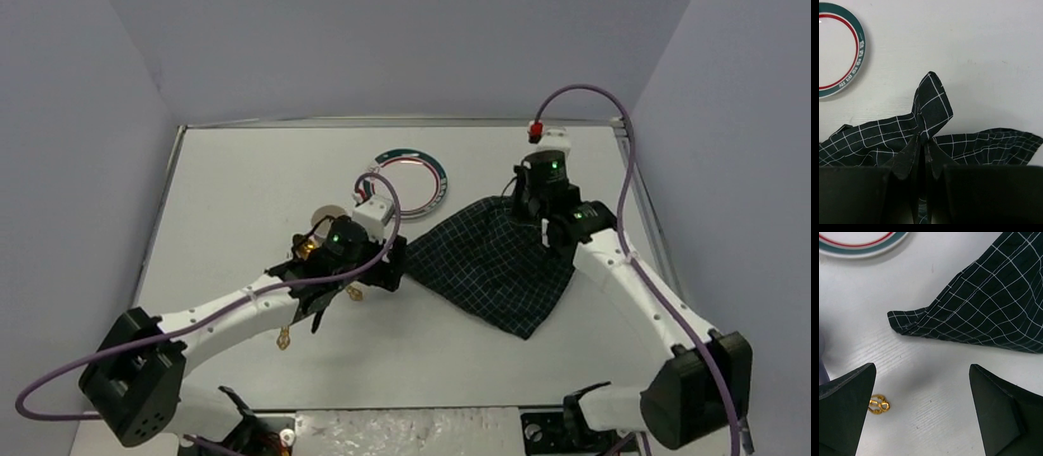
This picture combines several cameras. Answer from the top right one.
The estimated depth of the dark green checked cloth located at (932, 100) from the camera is 13.1 centimeters.
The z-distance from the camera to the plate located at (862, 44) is 34.8 centimeters.
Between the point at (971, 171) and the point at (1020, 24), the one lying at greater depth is the point at (1020, 24).
